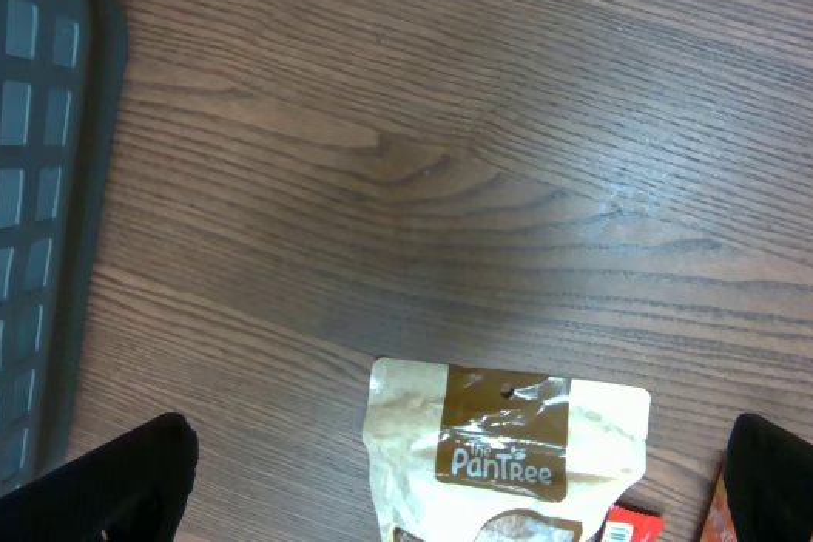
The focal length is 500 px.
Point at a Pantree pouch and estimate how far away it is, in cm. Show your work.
Pixel: (506, 450)
Opposite edges: (367, 448), (640, 476)
Span in the image = √((640 - 367)² + (476 - 448)²) = 274 px
Actual span ≈ 15.3 cm
Depth = focal length · actual span / span in the image = 500 · 15.3 / 274 = 27.9 cm
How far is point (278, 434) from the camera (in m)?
0.307
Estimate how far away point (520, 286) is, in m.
0.275
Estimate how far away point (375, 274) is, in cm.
28.2
